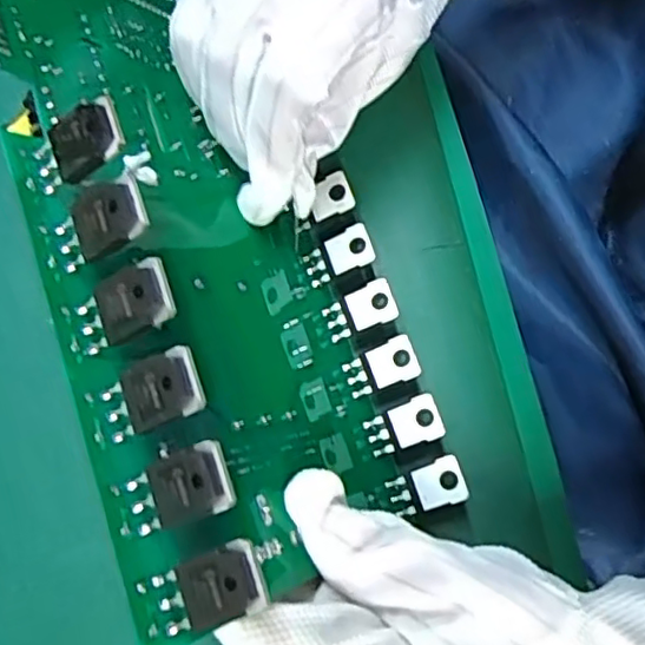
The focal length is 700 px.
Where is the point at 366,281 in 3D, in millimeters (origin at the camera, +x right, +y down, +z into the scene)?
(17, -16, 260)

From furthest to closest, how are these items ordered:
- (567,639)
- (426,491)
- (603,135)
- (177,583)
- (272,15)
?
1. (603,135)
2. (426,491)
3. (272,15)
4. (567,639)
5. (177,583)

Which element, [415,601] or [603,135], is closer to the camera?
[415,601]

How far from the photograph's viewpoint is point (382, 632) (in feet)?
0.638

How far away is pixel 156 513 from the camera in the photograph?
0.166m

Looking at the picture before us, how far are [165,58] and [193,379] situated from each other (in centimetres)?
14.5

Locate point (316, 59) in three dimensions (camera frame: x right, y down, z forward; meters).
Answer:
(-0.002, -0.080, 0.210)

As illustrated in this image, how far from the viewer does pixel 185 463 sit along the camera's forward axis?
6.24 inches

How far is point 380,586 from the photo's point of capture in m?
0.201

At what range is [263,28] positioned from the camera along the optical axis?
210 mm

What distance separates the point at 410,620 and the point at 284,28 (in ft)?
0.578

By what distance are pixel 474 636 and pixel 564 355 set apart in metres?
0.199

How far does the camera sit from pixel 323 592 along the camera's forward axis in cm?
20.6

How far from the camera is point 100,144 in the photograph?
177mm

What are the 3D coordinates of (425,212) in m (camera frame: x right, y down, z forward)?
(0.043, -0.046, 0.288)

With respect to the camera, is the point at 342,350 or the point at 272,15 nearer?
the point at 272,15

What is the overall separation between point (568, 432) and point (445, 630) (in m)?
0.185

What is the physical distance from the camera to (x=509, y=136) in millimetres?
359

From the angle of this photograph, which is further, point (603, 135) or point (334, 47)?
point (603, 135)

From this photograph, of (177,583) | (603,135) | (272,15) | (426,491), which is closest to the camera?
(177,583)

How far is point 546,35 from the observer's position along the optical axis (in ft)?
1.335

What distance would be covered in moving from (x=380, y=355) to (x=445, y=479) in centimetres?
5.0

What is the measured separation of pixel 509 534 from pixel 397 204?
13.5cm
